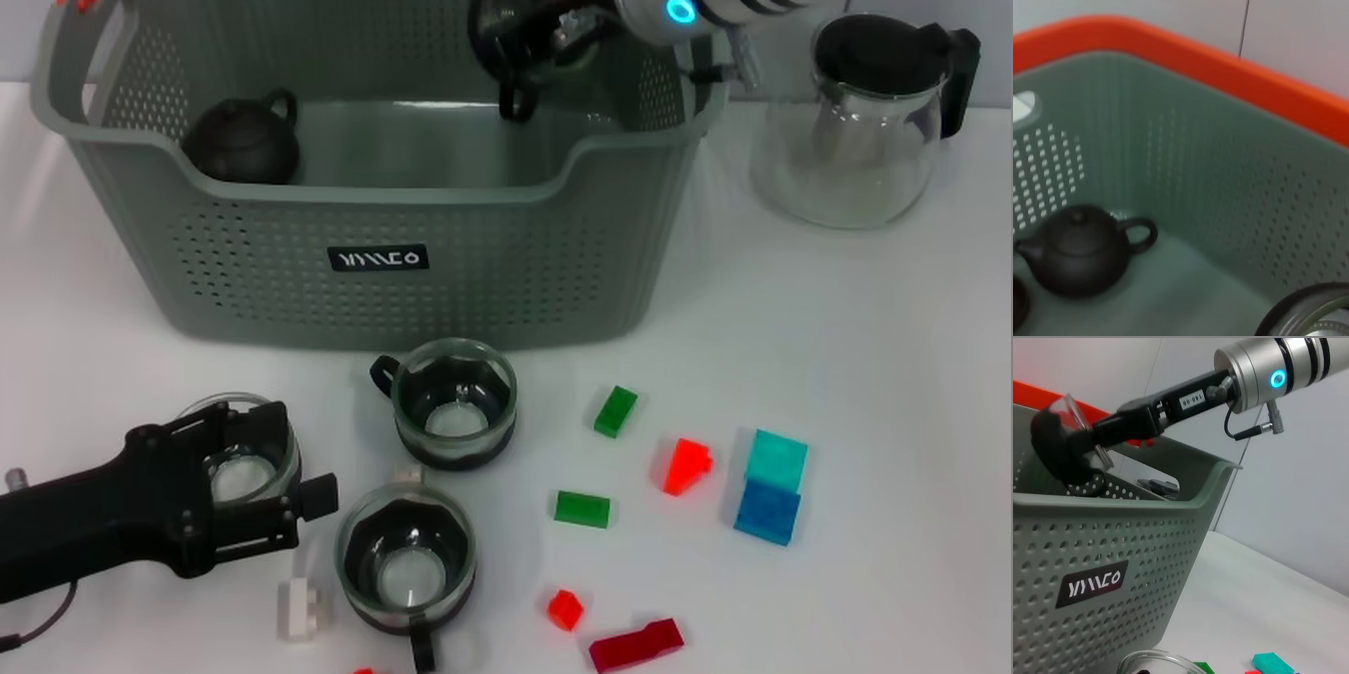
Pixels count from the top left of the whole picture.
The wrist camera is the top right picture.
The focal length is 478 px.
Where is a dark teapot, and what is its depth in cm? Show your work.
Position in the image: (1080, 260)
Edges: (1038, 281), (1124, 220)
Span in pixels = √((1124 − 1038)² + (281 − 220)²) = 105 px
Physical span ≈ 8.3 cm
Distance = focal length × physical span ÷ span in pixels = 478 × 8.3 ÷ 105 = 37.8 cm
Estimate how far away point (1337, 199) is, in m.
0.290
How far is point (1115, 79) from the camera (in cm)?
36.6
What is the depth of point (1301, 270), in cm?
33.9
